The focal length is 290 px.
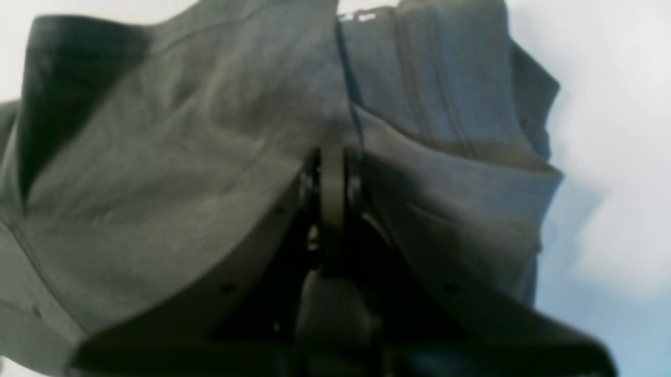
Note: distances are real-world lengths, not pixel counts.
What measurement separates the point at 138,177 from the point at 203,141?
0.120 ft

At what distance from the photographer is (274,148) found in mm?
127

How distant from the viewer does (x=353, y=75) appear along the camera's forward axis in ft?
0.387

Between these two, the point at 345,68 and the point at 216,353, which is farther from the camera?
the point at 345,68

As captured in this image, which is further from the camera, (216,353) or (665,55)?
(665,55)

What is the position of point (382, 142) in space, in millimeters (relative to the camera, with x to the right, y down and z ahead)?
(19, -19, 119)

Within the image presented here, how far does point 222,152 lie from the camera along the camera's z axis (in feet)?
0.428

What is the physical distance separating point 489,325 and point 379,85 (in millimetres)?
96

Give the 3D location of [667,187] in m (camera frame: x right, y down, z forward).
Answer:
(0.134, -0.001, 0.113)

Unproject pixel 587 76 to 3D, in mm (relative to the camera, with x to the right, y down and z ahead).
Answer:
(104, -46, 117)

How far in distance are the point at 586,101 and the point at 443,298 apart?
120 millimetres

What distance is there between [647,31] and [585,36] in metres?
0.022

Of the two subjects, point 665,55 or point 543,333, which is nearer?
point 543,333

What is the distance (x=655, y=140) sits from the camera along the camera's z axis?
114mm

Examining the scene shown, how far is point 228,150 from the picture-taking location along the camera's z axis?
5.11 inches

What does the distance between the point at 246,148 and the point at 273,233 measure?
0.064 m

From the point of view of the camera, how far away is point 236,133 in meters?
0.128

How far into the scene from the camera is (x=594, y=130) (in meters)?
0.118

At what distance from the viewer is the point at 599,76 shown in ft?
0.382

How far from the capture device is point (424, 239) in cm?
7.3
